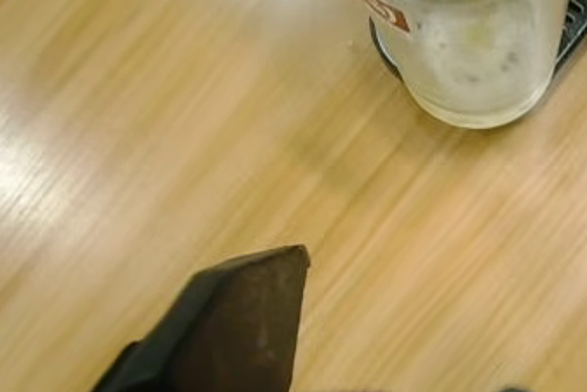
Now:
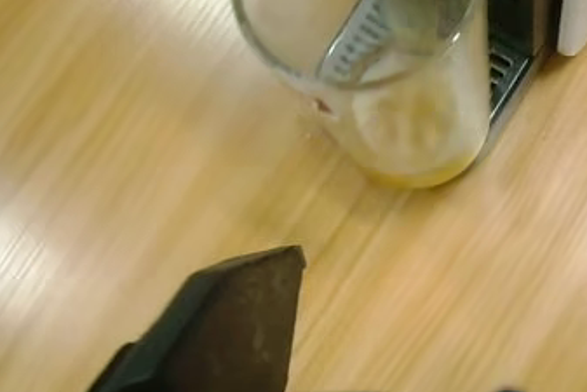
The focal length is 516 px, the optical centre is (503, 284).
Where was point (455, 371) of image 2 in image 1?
[488, 322]
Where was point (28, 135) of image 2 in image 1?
[74, 36]
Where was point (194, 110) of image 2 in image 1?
[245, 28]
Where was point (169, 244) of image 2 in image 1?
[211, 163]
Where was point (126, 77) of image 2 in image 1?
out of view
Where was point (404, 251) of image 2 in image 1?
[448, 196]
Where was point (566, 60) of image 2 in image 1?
out of view
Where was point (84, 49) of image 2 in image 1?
out of view
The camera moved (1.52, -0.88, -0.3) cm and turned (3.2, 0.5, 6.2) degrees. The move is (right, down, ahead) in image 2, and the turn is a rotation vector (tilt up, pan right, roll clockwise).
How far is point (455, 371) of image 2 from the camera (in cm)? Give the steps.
Same point in image 1: (488, 322)
Lens distortion: small
Corrected for the turn = (488, 322) rotated by (-3.2, -0.5, -6.2) degrees = (489, 353)
Disparity in x = 489 - 455 = 34 px
Pixels from centre = 489 - 503 = -14 px
Depth = (focal length * move right - pixels from centre * move ahead) / disparity = (516 * 1.52 - (-14) * (-0.3)) / 34 = (784.32 - 4.2) / 34 = 780.12 / 34 = 22.9 cm
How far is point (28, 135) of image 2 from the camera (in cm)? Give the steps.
Same point in image 1: (74, 36)
Lens distortion: too large to triangulate
Depth by eye ≈ 25.6 cm
